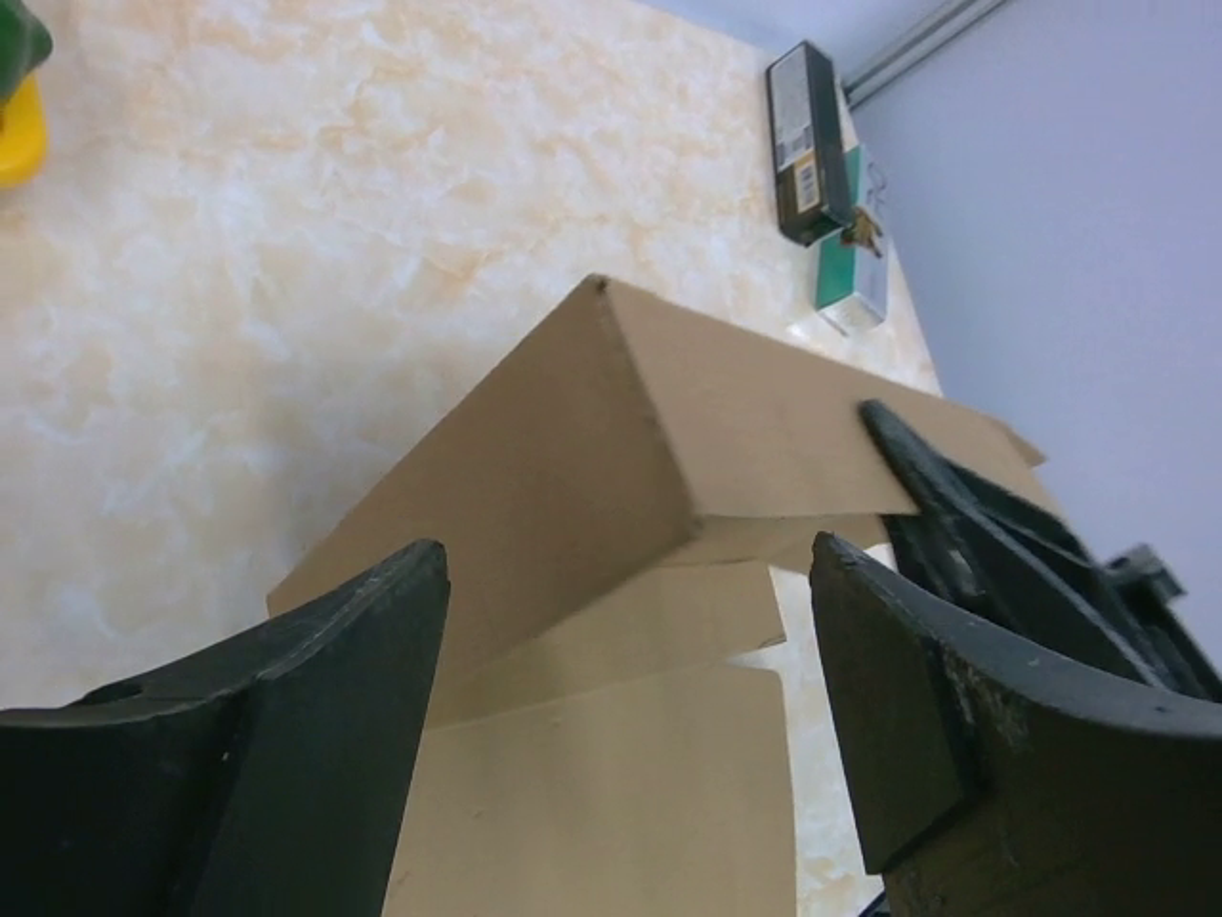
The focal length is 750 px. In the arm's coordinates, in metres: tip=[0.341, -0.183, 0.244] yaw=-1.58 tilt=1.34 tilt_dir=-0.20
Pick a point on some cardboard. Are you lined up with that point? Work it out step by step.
Cardboard: pixel (646, 434)
Spot straight below the gripper: (536, 586)
Error right in the image ≈ 0.002 m
Error up in the image ≈ 0.025 m
Image right, in the arm's axes = (cos(yaw), sin(yaw)) = (cos(-1.58), sin(-1.58)) = (-0.009, -1.000)
Image up, in the arm's axes = (-sin(yaw), cos(yaw)) = (1.000, -0.009)
Move = error right × image right + error up × image up = 0.002 × (-0.009, -1.000) + 0.025 × (1.000, -0.009) = (0.025, -0.002) m
Target = tip + move = (0.341, -0.183) + (0.025, -0.002) = (0.366, -0.185) m
Length of the move = √(0.025² + (-0.002)²) = 0.025 m
Lined up (within 0.02 m)? 0.025 ≥ 0.02, so no
